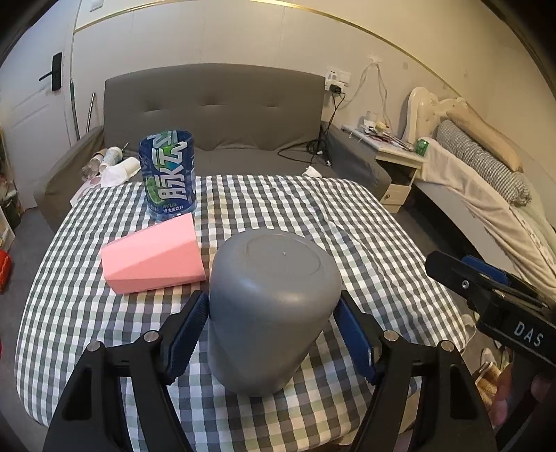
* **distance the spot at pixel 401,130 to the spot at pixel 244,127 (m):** 1.213
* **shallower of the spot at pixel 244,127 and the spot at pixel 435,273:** spot at pixel 435,273
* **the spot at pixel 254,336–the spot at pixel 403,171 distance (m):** 1.557
